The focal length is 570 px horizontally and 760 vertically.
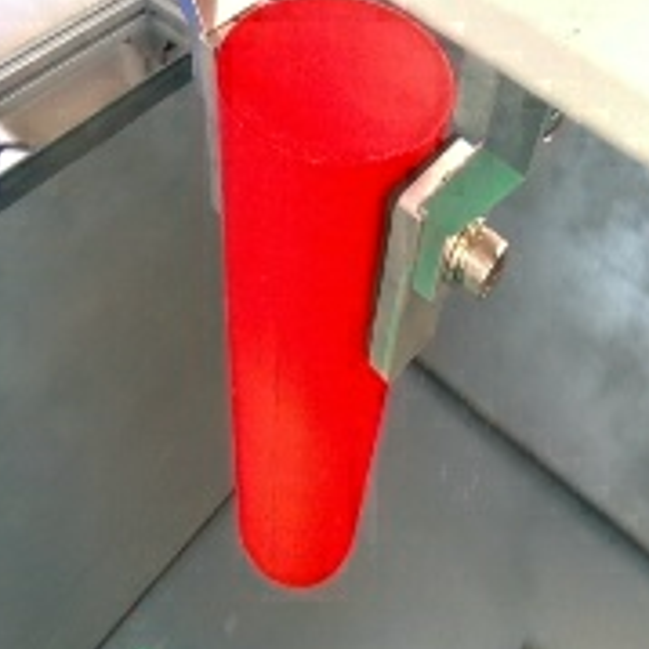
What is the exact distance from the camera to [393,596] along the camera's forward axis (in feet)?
1.313

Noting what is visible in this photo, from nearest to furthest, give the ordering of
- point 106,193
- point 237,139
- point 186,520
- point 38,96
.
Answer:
point 237,139, point 106,193, point 186,520, point 38,96

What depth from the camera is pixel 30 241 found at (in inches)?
13.60

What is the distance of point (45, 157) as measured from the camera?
377 mm

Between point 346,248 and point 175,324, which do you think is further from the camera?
point 175,324

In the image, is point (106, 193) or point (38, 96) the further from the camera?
point (38, 96)

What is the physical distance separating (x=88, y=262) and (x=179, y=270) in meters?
0.064

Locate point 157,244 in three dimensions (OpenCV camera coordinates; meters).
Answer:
(-0.118, -0.042, 0.396)

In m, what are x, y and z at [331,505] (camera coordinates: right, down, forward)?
(0.002, 0.047, 0.193)

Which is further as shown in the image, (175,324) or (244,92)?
(175,324)

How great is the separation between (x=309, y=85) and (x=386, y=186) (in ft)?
0.087

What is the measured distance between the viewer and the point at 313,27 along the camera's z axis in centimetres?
14.3

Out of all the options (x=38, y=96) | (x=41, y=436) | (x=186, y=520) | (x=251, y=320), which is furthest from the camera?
(x=38, y=96)

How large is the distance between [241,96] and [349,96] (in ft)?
0.080

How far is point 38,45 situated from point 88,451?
0.592 meters

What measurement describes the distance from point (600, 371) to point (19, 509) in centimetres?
41.5

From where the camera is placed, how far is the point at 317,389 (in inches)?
6.24

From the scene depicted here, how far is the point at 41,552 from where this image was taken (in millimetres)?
339

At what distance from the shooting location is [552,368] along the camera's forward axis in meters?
0.455

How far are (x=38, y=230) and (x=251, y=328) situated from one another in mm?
257

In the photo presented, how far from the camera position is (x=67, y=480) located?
0.350 m

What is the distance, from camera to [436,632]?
1.277 ft

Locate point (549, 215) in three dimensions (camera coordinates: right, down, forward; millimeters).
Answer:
(176, -64, 466)
